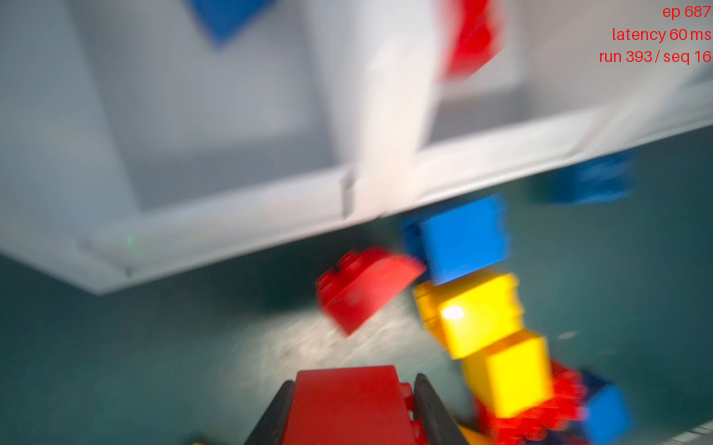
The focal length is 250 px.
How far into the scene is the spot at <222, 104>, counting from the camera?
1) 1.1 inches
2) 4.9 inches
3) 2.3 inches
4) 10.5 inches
2)
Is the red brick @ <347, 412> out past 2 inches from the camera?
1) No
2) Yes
2)
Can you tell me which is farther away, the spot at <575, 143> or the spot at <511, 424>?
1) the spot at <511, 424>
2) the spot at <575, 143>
1)
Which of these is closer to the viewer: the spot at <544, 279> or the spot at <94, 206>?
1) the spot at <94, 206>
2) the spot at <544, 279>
1)
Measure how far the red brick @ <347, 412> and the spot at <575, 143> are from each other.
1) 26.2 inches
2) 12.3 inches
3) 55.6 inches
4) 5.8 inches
4)
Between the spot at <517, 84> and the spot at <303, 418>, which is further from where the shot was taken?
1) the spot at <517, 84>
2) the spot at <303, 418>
1)
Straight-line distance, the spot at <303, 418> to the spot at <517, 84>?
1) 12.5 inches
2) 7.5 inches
2)
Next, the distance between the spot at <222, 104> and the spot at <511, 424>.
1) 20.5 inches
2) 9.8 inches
2)
